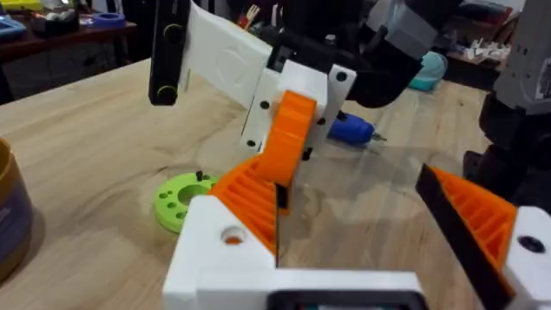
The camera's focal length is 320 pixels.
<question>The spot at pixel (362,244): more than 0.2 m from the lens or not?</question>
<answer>yes</answer>
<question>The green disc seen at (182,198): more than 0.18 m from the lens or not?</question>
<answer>yes</answer>
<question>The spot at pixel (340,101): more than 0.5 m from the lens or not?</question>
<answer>no</answer>
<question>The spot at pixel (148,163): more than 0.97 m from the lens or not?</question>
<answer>no</answer>
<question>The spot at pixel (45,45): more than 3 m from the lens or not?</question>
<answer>no</answer>
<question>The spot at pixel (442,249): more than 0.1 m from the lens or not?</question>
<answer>yes</answer>
